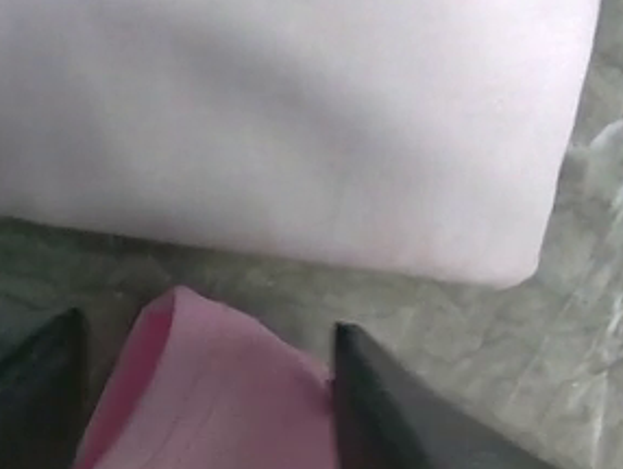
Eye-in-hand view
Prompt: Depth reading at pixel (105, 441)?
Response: ~14.5 centimetres

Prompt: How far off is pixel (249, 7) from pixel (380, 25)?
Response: ~2.3 centimetres

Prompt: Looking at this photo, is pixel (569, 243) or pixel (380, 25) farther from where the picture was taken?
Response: Pixel (569, 243)

